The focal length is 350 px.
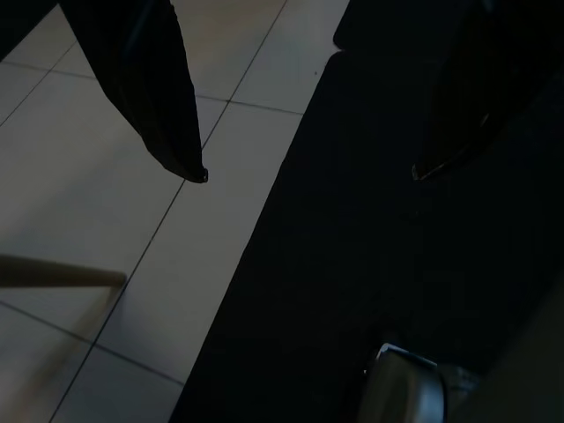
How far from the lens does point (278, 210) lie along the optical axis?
601 millimetres

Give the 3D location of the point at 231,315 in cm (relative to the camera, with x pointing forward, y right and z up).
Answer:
(53.1, -8.1, -15.0)

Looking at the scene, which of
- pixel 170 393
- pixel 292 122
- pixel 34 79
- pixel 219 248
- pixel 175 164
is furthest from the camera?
pixel 34 79

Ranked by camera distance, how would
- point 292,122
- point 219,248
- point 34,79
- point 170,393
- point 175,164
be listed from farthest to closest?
point 34,79 → point 292,122 → point 219,248 → point 170,393 → point 175,164

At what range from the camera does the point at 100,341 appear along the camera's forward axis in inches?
21.46

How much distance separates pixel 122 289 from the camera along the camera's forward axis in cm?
58.1

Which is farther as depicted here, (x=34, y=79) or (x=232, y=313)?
(x=34, y=79)

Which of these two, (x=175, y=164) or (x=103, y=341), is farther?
(x=103, y=341)

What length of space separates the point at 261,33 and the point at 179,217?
501mm

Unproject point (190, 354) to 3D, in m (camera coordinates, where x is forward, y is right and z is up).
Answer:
(0.515, -0.140, -0.206)

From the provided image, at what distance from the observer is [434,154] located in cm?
9.8

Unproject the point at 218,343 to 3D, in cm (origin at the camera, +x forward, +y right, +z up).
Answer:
(51.4, -9.7, -18.8)

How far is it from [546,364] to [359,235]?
48.3 cm

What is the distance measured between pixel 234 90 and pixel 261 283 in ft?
1.451

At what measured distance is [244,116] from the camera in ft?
2.364

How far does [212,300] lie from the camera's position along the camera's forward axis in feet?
1.796

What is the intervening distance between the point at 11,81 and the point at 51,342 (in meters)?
0.718

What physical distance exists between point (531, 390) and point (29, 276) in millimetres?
464

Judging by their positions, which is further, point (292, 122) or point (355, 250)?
point (292, 122)

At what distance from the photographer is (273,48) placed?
798 millimetres

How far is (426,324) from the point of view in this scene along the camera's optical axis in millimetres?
479

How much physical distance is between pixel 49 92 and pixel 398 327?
94.5 centimetres

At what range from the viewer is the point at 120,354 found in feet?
1.744
